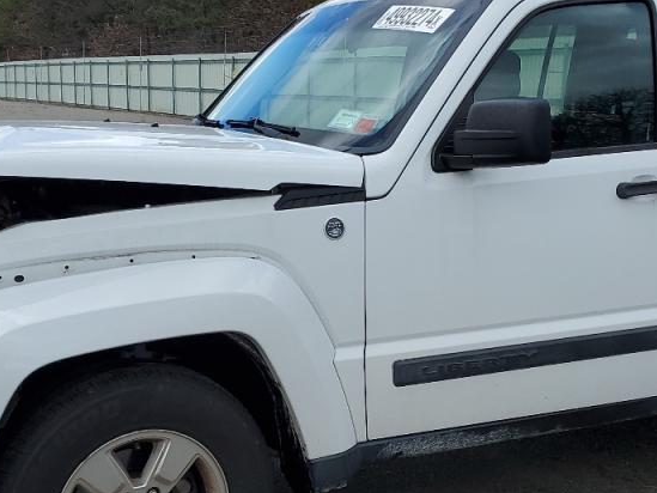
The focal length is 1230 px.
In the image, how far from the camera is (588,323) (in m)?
4.06

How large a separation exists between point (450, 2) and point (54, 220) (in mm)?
1576

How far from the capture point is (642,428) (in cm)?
555

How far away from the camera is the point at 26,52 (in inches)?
3080

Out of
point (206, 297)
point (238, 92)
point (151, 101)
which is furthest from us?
point (151, 101)

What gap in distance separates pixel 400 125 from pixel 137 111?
37837mm

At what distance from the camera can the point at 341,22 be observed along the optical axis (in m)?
4.64

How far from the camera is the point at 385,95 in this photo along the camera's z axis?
4002 mm

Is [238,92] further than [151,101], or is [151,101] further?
[151,101]

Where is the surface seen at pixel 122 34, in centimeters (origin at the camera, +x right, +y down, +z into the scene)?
(-953, -984, 5868)

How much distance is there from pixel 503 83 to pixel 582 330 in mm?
858

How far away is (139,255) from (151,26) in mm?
52897

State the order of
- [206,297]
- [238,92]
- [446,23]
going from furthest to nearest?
[238,92] > [446,23] > [206,297]

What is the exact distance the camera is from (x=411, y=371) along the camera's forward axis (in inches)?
149

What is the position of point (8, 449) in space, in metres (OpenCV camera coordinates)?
(-0.85, 0.54, 3.30)

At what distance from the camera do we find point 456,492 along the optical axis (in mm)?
4793

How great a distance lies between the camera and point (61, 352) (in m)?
3.25

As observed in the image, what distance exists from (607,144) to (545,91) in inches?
11.3

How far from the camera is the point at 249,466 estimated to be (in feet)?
11.6

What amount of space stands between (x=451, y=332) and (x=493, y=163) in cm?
55

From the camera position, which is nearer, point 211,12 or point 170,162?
point 170,162

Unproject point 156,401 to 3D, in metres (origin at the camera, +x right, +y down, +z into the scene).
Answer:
(-0.47, 0.43, 3.38)
